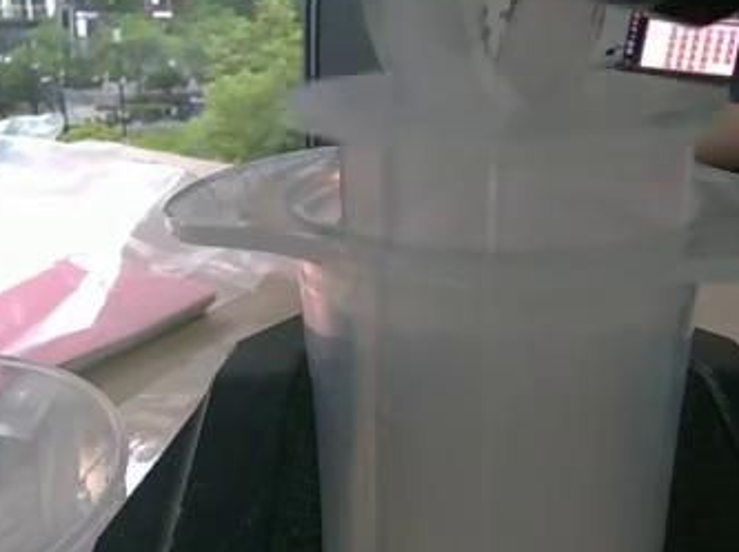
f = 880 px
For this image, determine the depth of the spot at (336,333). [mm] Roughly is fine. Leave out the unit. 76
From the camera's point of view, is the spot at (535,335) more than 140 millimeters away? no
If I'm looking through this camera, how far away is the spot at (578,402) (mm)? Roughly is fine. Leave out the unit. 70
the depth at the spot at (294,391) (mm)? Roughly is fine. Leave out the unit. 79
